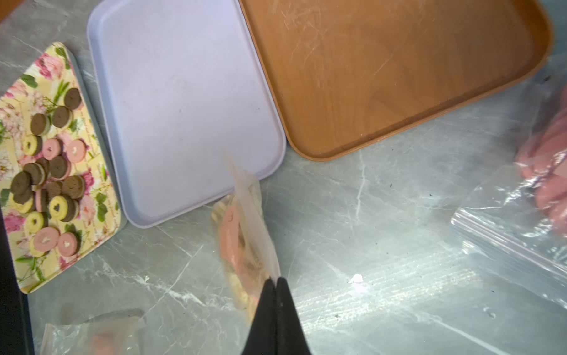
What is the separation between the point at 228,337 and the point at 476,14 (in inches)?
15.02

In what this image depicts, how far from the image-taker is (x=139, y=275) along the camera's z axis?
0.263m

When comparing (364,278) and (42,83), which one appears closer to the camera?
(364,278)

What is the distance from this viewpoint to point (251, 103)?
0.771 feet

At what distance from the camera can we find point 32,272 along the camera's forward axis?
298mm

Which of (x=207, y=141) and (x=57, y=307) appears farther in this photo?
(x=57, y=307)

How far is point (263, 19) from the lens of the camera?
23.6 centimetres

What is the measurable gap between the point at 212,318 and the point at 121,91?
0.983 ft

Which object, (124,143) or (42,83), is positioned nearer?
(124,143)

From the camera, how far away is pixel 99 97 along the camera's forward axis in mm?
294

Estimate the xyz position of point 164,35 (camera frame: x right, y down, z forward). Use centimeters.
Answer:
(-15.7, -17.6, 26.7)

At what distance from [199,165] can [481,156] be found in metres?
0.279

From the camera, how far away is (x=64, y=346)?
0.286m

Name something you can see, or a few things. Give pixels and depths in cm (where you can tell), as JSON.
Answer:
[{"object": "lavender tray", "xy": [184, 83], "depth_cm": 25.7}, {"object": "ziploc bag", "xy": [255, 220]}]

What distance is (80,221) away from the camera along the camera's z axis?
0.285 meters

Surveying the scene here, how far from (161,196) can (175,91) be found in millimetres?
125

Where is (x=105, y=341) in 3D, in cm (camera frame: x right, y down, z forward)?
(-23.1, 19.7, 27.0)

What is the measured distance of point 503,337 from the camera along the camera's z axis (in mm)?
180
